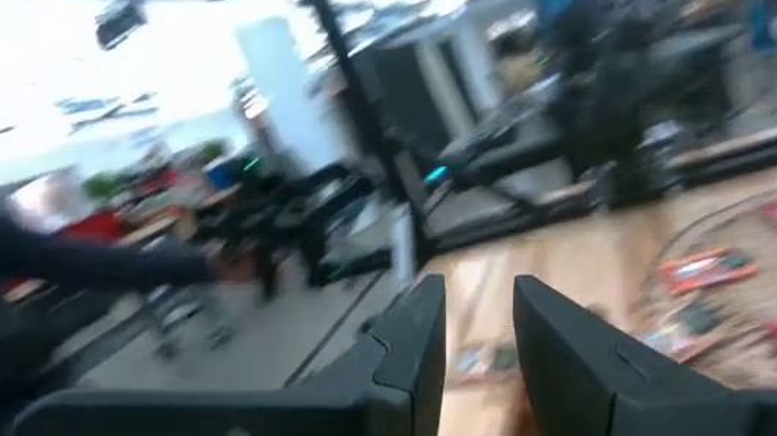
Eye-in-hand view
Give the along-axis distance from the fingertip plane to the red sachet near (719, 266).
It's 12.6 in.
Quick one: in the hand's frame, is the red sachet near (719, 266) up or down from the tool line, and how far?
You'd move 6.3 in down.
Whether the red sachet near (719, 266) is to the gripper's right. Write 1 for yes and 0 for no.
1
